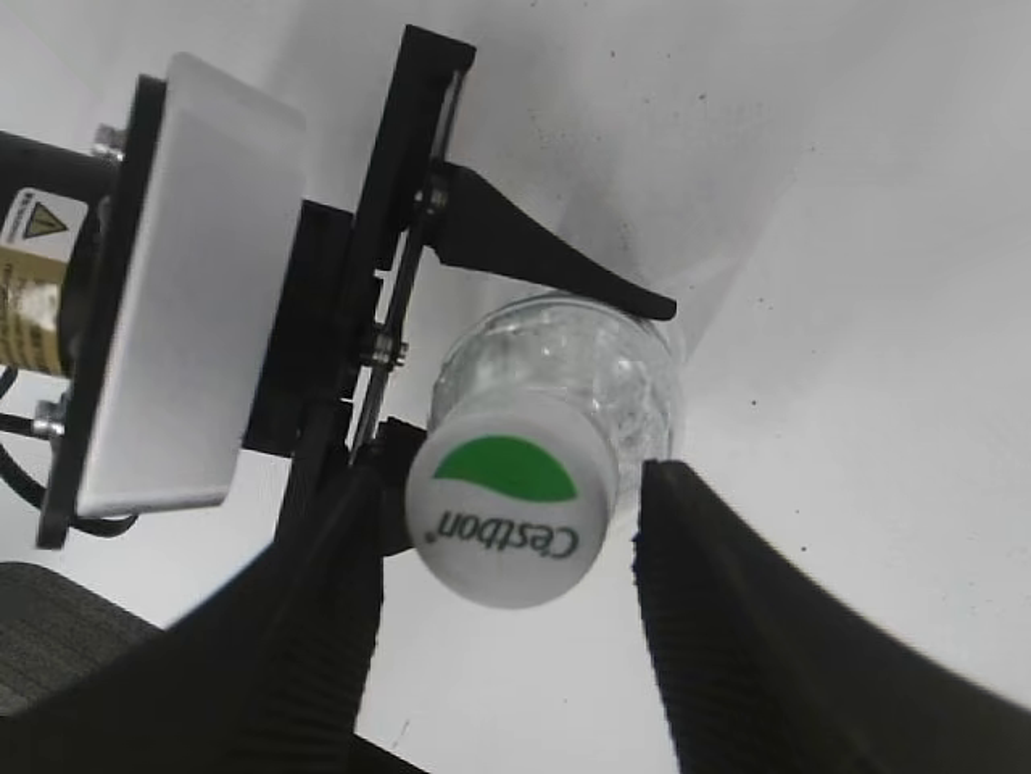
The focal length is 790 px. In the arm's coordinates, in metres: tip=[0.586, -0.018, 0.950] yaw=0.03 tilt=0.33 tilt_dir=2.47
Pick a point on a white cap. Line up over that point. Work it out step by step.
White cap: pixel (513, 497)
Going straight down, the gripper lands at: (519, 510)
Error right in the picture ≈ -0.001 m
Error up in the picture ≈ 0.001 m
Picture right, in the arm's axes = (cos(yaw), sin(yaw)) = (cos(0.03), sin(0.03)) = (1.000, 0.030)
Picture up, in the arm's axes = (-sin(yaw), cos(yaw)) = (-0.030, 1.000)
Move = error right × picture right + error up × picture up = -0.001 × (1.000, 0.030) + 0.001 × (-0.030, 1.000) = (-0.001, 0.001) m
New position = tip + move = (0.586, -0.018) + (-0.001, 0.001) = (0.585, -0.017) m
Distance to move = √((-0.001)² + 0.001²) = 0.001 m
Already lined up (within 0.02 m)? 0.001 < 0.02, so yes
